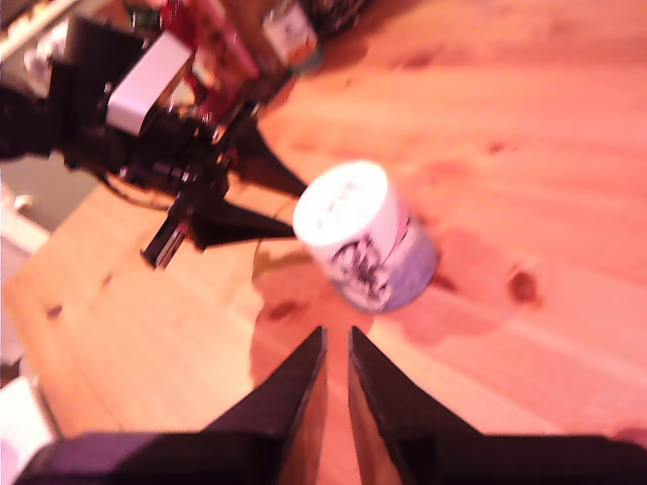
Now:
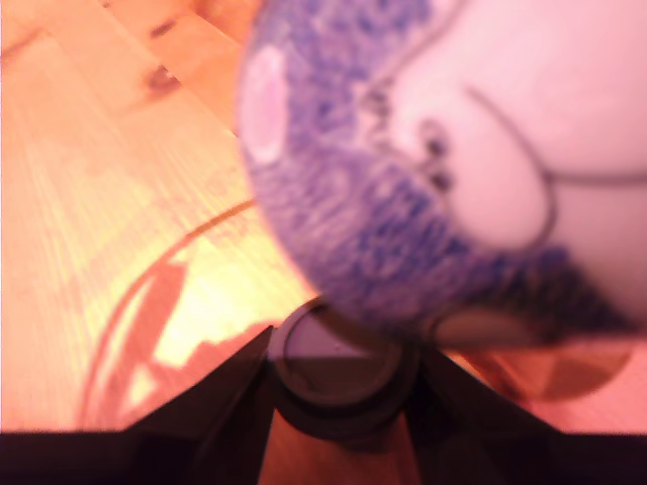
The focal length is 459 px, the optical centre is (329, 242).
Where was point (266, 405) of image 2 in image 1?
on the gripper
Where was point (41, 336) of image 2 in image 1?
[249, 287]
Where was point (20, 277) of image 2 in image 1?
[228, 275]
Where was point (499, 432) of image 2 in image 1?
on the gripper
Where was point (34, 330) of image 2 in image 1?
[245, 286]
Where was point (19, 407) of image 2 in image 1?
[254, 308]
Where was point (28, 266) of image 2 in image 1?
[229, 270]
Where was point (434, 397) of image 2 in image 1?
on the gripper
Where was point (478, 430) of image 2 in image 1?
on the gripper
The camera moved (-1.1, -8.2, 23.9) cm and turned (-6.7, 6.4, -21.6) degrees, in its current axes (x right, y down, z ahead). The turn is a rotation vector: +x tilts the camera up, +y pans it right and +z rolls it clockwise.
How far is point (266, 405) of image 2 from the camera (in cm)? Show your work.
In image 1: it moves with the camera, so can't triangulate
Estimated depth ≈ 11.3 cm
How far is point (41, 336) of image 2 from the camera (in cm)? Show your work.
In image 1: (249, 287)
Lens distortion: small
With the camera's turn undone = (249, 287) rotated by (6.7, -6.4, 21.6) degrees = (195, 192)
Disparity in x = 195 − 41 = 154 px
Pixels from centre = 195 − 329 = -134 px
Depth = (focal length × move right − pixels from centre × move ahead) / disparity = (459 × (-1.1) − (-134) × 23.9) / 154 = (-504.9 − (-3202.6)) / 154 = 2697.7 / 154 = 17.5 cm
